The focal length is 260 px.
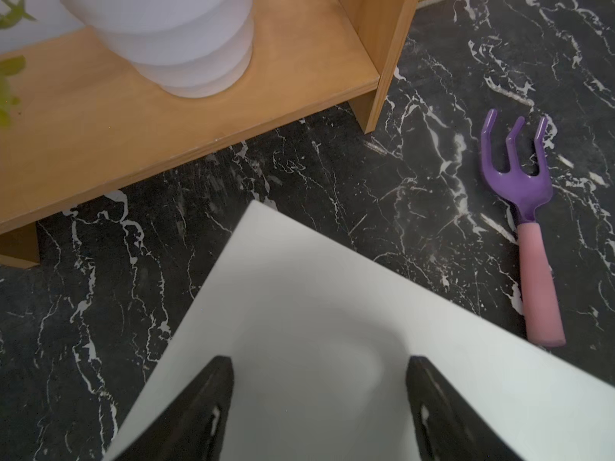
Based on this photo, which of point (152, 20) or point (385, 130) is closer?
point (152, 20)

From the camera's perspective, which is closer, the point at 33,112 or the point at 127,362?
the point at 33,112

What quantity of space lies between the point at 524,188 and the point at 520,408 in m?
0.214

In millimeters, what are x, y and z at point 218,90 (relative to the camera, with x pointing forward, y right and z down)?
(185, -62, -93)

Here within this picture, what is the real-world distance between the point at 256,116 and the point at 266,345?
0.146m

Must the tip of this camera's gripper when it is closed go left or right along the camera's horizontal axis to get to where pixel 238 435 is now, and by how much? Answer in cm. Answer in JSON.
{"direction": "left", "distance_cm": 2.9}

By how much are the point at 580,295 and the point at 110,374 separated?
40.2cm

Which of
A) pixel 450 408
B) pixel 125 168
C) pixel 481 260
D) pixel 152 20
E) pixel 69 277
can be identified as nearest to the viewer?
pixel 450 408

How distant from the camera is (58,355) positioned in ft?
0.752

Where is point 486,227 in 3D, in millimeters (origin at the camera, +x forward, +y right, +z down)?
(226, 164, -3)

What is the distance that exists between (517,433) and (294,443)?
0.076 m

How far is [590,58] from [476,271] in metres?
0.259

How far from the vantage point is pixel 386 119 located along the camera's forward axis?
0.831ft

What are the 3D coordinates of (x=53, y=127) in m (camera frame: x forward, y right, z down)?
(0.186, -0.173, -0.066)

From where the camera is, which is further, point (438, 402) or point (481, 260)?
point (481, 260)

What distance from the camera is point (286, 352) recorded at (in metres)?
0.092

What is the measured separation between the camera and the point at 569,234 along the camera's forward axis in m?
0.220

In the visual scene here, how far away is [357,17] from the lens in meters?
0.188

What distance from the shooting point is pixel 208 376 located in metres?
0.083

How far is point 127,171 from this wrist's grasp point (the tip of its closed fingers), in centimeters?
17.2

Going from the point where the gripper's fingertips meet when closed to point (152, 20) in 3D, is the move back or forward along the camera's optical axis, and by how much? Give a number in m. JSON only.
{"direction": "forward", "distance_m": 0.035}

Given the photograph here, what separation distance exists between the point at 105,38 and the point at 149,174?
0.074m

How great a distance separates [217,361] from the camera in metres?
0.090

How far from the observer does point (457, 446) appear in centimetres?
6.4

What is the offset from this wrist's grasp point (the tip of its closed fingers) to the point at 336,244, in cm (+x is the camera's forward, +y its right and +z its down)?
(0.2, 0.6, -4.4)

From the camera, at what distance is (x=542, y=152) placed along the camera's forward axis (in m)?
0.229

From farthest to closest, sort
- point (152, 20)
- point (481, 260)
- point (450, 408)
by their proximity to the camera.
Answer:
point (481, 260), point (152, 20), point (450, 408)
